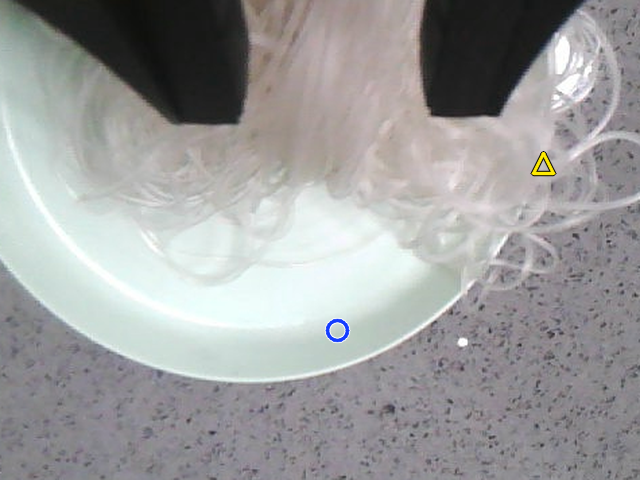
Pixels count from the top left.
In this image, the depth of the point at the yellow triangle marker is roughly 21.7 cm.
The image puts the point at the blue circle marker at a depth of 23.5 cm.
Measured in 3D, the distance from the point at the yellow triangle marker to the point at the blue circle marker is 9.1 cm.
